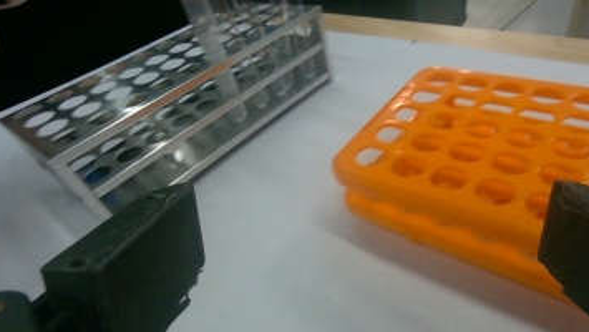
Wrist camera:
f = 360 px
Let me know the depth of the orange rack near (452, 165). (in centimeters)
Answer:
18.1 cm.
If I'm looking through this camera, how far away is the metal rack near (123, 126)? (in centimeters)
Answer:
22.8 cm.
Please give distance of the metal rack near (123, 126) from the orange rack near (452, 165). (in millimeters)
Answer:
202 mm.
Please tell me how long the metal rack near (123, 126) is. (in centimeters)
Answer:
23.9 cm.
